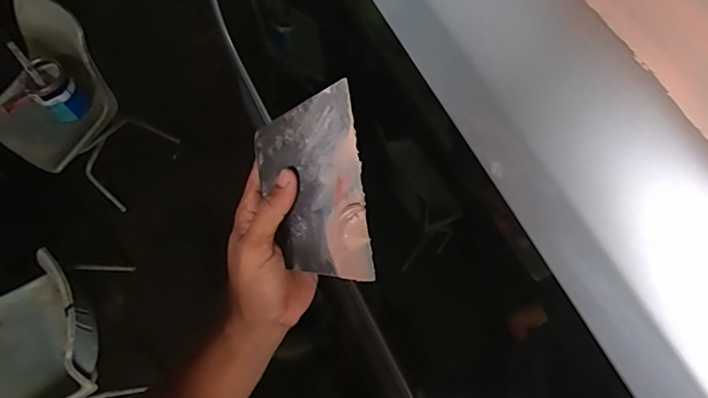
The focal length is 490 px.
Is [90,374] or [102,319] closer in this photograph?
[90,374]

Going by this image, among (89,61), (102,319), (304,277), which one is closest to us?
(304,277)

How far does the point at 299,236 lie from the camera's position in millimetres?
388

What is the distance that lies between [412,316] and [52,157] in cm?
157.8

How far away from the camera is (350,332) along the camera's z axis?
75.33 inches

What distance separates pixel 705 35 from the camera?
0.741 ft

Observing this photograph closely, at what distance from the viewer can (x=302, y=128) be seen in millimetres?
386

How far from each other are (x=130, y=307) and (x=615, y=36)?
6.948ft

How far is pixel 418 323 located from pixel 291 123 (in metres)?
1.879

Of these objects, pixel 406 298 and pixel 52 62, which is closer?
pixel 52 62

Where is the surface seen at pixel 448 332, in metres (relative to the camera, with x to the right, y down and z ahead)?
(0.405, 0.574, 2.122)

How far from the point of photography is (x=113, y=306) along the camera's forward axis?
1988mm

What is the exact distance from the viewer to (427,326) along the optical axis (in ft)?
6.996

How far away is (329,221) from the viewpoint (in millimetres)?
367

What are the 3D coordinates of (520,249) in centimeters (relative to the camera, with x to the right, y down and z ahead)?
(66.7, 20.4, 197.4)

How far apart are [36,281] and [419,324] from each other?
4.812 feet

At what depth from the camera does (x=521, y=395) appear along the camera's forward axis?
2.312 ft

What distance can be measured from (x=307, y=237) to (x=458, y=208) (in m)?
1.728

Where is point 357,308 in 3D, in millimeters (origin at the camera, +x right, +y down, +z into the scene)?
(13, 423, 1902)

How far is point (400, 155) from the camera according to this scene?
202.0 cm

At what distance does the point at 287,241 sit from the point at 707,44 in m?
0.292

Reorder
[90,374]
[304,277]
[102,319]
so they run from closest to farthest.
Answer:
[304,277]
[90,374]
[102,319]

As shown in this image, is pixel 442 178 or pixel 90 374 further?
pixel 442 178
